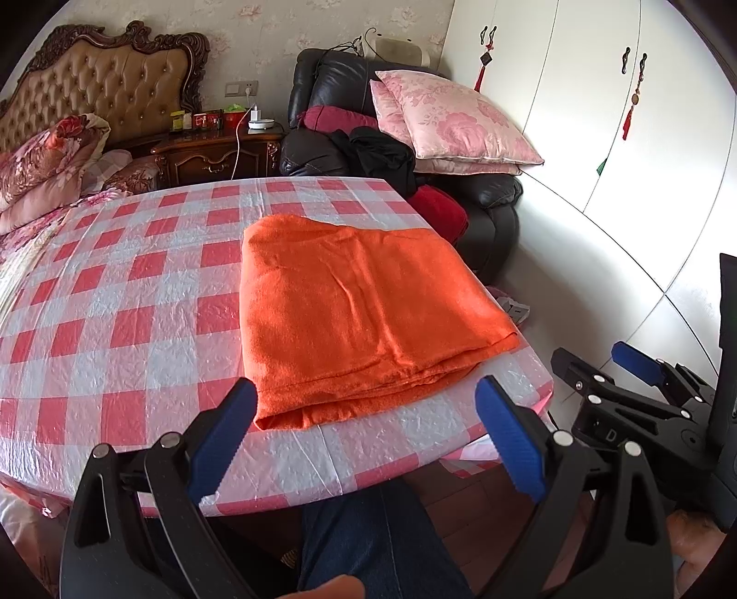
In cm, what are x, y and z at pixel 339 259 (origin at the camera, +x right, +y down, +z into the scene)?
(-3.2, -5.0, 32.5)

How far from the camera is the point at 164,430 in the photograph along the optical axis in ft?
0.576

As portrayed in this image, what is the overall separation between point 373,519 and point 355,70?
140.2cm

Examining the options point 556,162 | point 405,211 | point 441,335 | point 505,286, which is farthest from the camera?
point 505,286

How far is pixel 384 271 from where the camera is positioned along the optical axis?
32.7cm

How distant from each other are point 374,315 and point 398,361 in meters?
0.059

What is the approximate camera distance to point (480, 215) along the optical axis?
0.926 metres

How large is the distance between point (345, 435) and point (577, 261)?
0.963 metres

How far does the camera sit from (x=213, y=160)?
92.2cm

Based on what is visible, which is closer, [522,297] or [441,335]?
[441,335]

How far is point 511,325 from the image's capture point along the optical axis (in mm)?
275

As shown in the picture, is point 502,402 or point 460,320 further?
point 460,320

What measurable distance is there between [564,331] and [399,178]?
0.791 m

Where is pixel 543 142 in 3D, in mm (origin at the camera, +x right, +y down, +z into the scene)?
(677, -613, 796)

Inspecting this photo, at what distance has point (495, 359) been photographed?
303 millimetres

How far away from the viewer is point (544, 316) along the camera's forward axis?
937 millimetres

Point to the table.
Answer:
(115, 300)

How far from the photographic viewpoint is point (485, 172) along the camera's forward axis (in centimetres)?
90.6
